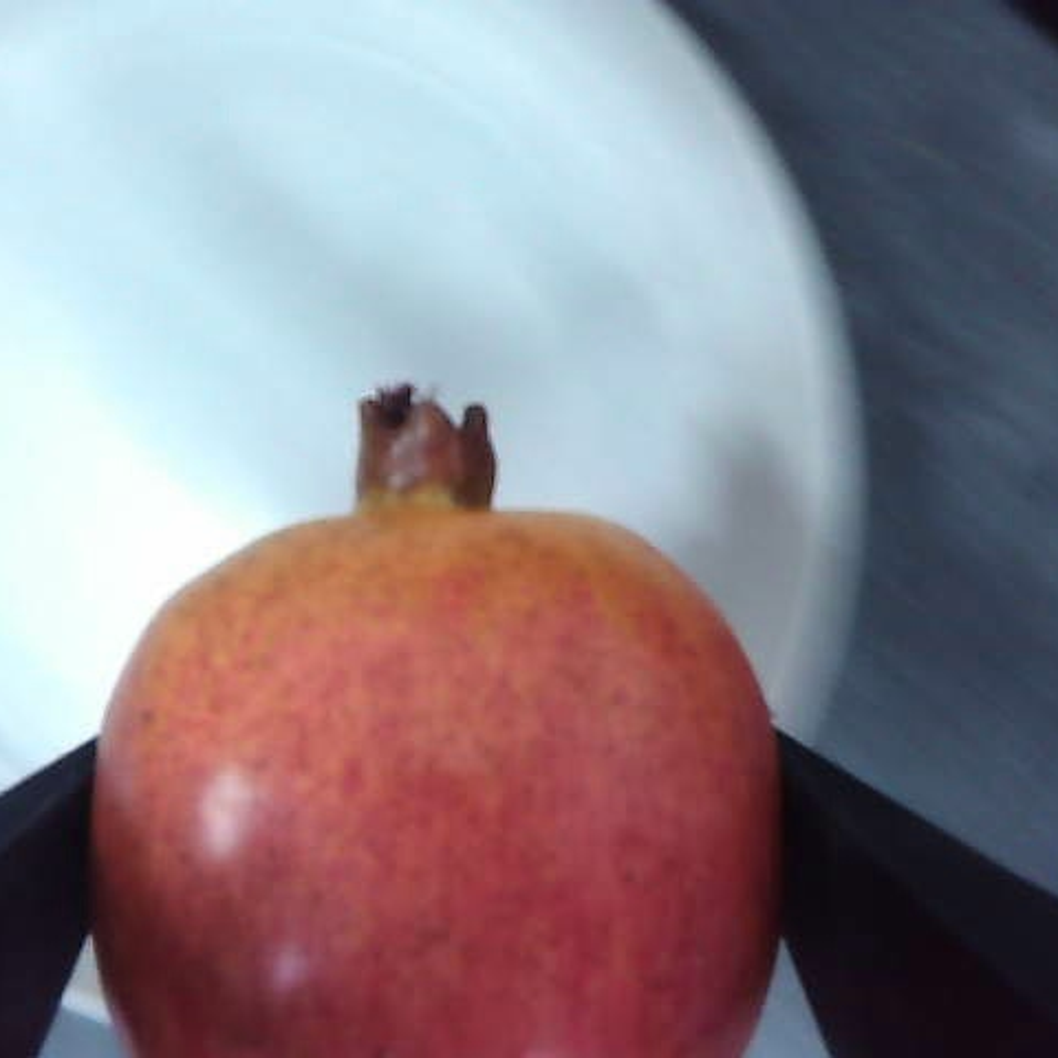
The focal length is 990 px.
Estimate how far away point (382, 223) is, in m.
0.18
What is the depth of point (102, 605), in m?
0.19
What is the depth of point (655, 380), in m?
0.18
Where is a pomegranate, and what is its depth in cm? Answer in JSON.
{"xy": [437, 765], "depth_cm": 8.6}
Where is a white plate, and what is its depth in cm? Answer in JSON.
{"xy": [69, 281], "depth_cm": 18.6}
